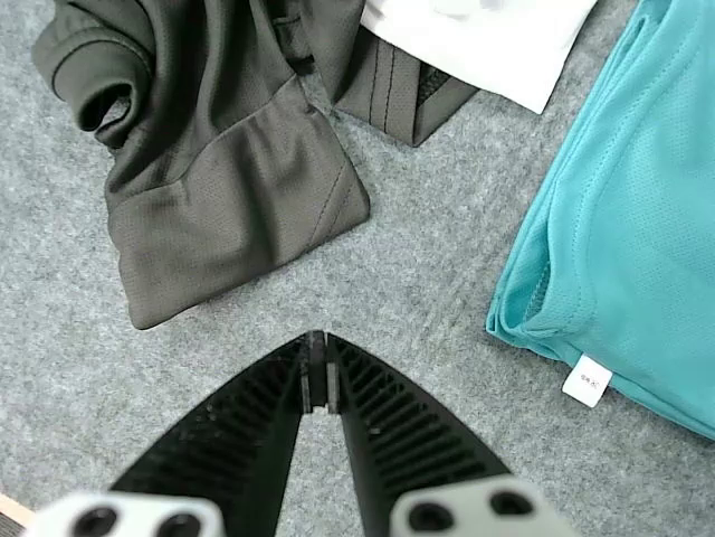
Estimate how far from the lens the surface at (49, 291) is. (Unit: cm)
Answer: 21.9 centimetres.
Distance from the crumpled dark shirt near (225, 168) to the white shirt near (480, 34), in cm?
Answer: 10.5 centimetres.
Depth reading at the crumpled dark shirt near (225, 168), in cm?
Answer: 18.2 centimetres.
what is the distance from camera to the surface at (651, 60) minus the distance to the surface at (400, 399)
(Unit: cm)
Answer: 6.4 centimetres.
